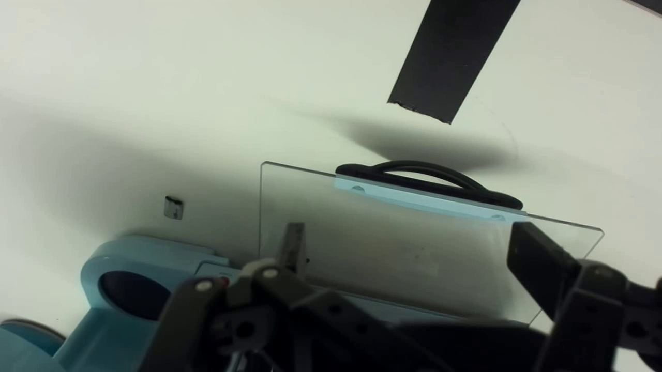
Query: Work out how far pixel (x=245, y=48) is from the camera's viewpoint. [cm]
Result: 26.9 cm
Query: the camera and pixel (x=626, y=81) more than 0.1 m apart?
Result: Yes
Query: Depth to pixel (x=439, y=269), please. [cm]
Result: 36.5 cm
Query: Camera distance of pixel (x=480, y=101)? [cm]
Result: 26.8 cm
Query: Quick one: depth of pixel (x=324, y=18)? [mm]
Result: 249 mm
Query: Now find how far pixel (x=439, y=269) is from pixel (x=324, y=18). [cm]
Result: 24.8 cm
